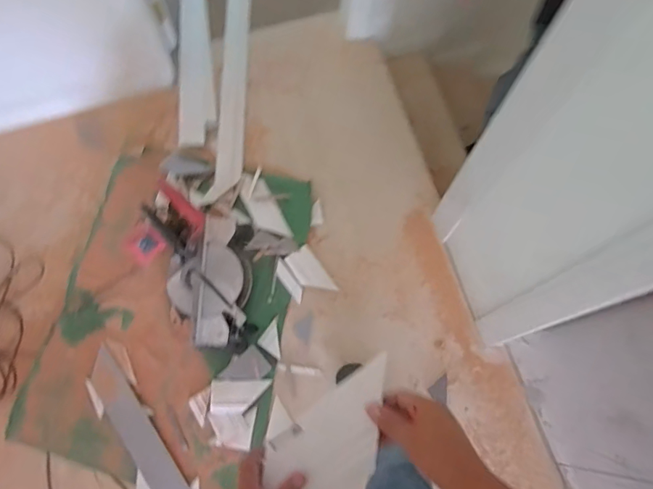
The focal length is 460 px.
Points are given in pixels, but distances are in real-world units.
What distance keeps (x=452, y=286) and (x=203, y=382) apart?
0.868 m

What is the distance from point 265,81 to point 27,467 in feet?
5.037

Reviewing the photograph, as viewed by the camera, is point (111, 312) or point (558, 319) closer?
point (558, 319)

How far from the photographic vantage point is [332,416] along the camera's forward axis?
4.569ft

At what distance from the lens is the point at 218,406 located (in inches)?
53.24

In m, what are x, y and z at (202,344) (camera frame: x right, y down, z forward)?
(-0.384, 0.309, 1.361)

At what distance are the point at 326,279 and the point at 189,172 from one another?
627mm

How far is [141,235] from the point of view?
137.4 centimetres

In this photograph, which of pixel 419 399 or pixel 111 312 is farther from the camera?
pixel 111 312

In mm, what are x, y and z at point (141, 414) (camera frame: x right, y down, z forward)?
(-571, 524, 1333)

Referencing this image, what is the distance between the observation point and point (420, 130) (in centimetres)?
211.5

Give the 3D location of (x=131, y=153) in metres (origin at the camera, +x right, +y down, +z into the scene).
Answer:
(-0.711, -0.332, 1.601)

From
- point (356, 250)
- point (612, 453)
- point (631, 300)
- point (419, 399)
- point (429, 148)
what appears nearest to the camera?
point (419, 399)

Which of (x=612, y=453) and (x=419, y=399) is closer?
(x=419, y=399)

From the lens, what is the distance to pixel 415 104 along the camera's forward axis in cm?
208.2

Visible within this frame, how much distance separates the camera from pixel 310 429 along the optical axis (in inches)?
54.18

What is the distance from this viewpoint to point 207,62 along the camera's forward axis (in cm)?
175.9

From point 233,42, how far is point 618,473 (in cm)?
182.8

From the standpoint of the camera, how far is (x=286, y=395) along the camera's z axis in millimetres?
1393

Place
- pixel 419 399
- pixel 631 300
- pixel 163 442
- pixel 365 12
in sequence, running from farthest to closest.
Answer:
pixel 365 12, pixel 163 442, pixel 631 300, pixel 419 399

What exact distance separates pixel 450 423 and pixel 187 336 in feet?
3.585

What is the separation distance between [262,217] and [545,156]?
91.2 cm

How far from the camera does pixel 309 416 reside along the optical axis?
138.7cm
